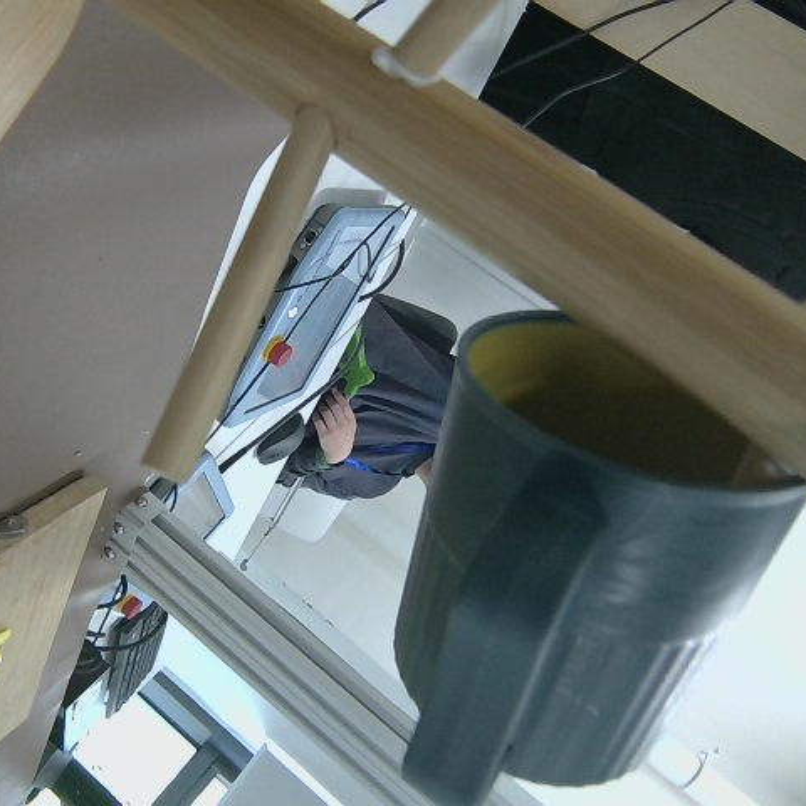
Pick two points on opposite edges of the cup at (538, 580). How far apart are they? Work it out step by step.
True size ≈ 6.9 cm
Opposite edges: (424, 506), (687, 677)
Size in pixels = √((687 - 424)² + (677 - 506)²) = 314 px
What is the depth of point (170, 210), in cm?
38.0
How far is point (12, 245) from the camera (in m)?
0.305
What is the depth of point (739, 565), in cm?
15.3
